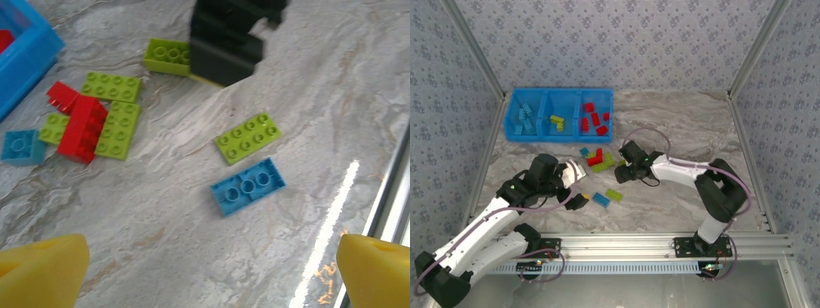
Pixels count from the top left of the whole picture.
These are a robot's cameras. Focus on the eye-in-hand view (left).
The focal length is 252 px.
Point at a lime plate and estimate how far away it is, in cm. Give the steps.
Position in the image: (248, 137)
Edge pixels: (221, 153), (273, 122)
Size in pixels = sqrt((273 - 221)^2 + (153 - 122)^2) = 61 px
Real size: about 6.5 cm
Distance from the camera = focal length * real size / size in pixels = 252 * 6.5 / 61 = 26.9 cm
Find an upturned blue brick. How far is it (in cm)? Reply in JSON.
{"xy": [248, 186], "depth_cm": 23.8}
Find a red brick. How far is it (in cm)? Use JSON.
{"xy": [82, 128], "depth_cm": 24.4}
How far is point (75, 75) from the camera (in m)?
0.30
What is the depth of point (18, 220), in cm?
24.9
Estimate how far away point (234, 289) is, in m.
0.22
